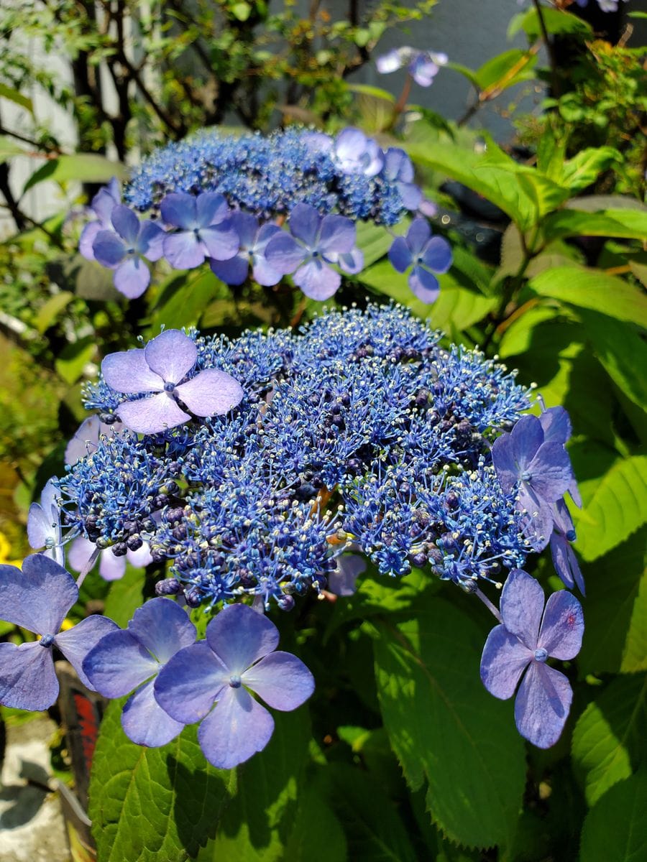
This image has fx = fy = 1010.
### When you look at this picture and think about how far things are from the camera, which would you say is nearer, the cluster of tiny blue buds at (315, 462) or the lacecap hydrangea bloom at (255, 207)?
cluster of tiny blue buds

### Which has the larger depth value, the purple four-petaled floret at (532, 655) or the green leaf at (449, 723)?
green leaf

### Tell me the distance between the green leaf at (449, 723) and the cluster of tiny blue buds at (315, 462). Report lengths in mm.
94

